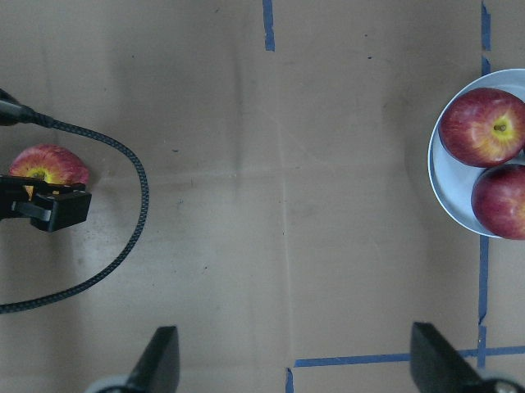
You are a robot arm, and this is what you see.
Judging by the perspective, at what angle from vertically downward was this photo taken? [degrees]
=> 8°
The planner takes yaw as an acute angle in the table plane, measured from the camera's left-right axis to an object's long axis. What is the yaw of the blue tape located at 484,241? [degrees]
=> 85°
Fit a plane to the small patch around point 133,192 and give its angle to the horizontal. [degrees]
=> 0°
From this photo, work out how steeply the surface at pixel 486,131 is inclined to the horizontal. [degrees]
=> 9°
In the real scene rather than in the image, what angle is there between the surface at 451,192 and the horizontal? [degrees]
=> 5°
